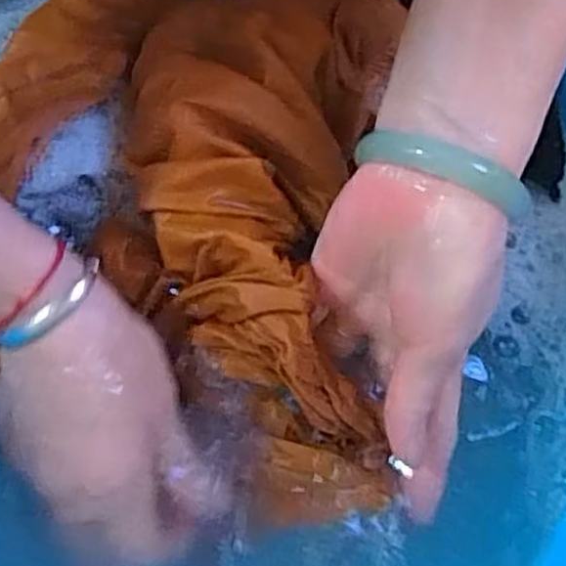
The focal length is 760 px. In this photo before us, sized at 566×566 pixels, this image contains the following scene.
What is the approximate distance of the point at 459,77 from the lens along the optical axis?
0.28m

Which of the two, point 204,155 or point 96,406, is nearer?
point 96,406

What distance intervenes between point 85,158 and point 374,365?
6.65 inches

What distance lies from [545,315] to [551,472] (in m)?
0.07

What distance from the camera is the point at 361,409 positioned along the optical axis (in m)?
0.35

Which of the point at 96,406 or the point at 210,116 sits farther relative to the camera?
the point at 210,116

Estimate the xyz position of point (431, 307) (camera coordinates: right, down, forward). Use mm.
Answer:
(55, 8, 300)

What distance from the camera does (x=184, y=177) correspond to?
33.2 cm

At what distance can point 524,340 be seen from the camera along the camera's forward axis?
375 millimetres

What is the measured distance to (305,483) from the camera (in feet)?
1.15

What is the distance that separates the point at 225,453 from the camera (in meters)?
0.34

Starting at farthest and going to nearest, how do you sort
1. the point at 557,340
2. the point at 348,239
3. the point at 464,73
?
the point at 557,340 > the point at 348,239 > the point at 464,73

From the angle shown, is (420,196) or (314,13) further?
(314,13)

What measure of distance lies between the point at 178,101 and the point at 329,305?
11.6 centimetres

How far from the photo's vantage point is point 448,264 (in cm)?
29.0

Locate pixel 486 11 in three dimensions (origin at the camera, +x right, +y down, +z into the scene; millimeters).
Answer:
(70, -95, 267)

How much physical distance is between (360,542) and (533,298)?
0.14m

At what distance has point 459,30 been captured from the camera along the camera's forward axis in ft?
0.89

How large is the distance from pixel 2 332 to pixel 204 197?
104mm

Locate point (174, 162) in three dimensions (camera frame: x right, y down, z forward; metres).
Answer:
(-0.049, -0.054, 0.333)

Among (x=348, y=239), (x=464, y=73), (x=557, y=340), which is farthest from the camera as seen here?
(x=557, y=340)

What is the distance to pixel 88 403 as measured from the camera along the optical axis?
299 millimetres

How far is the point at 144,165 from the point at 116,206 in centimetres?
3.4
